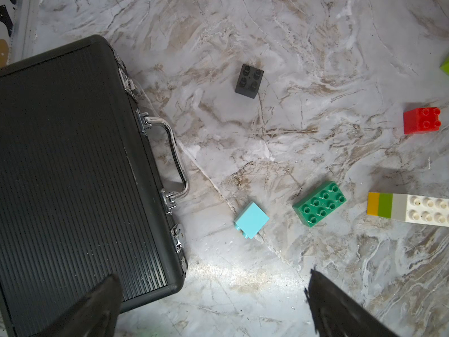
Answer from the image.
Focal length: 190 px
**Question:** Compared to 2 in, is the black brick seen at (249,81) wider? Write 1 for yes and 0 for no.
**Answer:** 0

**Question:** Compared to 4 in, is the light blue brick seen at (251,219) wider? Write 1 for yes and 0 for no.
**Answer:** 0

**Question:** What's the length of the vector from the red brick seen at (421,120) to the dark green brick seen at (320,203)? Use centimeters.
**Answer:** 18.6 cm

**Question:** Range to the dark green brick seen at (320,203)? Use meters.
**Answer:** 0.265 m

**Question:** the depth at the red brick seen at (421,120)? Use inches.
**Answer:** 10.7 in

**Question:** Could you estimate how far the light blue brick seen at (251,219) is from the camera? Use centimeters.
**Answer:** 26.6 cm

